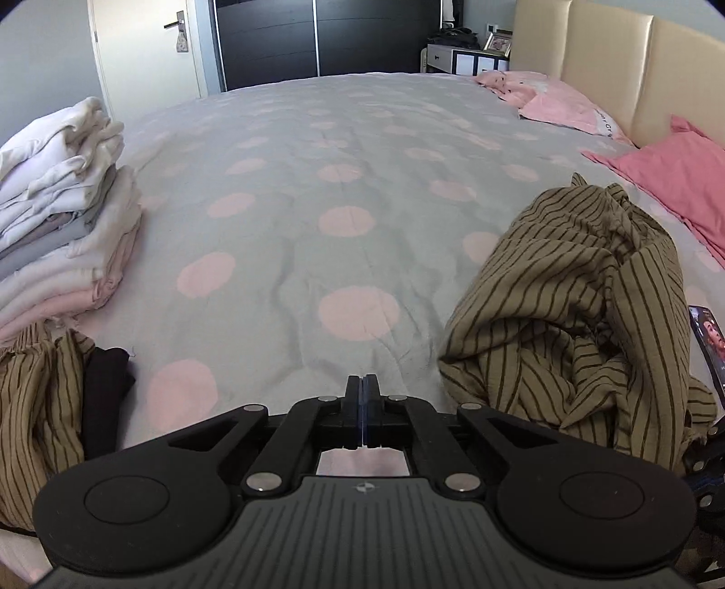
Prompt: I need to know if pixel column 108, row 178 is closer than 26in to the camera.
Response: yes

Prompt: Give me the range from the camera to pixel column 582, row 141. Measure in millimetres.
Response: ~732mm

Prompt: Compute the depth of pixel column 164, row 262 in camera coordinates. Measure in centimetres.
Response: ~36.6cm

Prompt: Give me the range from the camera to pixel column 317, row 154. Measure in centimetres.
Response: ~57.9cm

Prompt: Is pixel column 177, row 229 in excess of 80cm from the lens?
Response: no

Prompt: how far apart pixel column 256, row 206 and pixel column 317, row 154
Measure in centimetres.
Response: ~20.2cm

